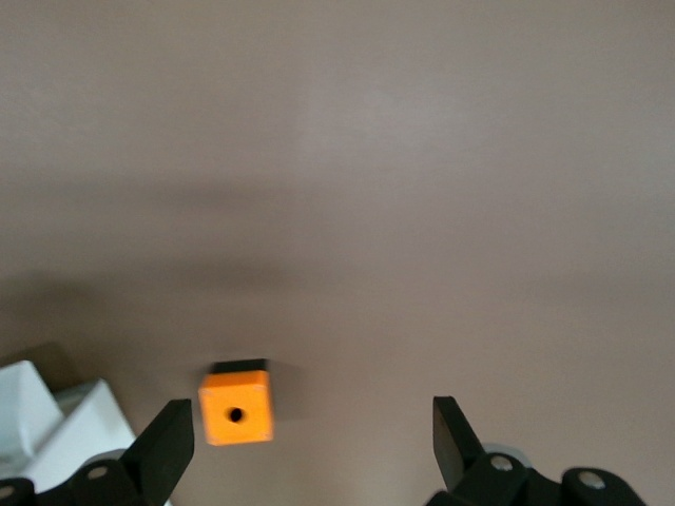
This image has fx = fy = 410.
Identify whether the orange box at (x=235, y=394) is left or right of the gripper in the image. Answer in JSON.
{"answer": "left"}

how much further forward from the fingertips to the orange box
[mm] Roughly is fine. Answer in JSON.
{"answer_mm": 302}

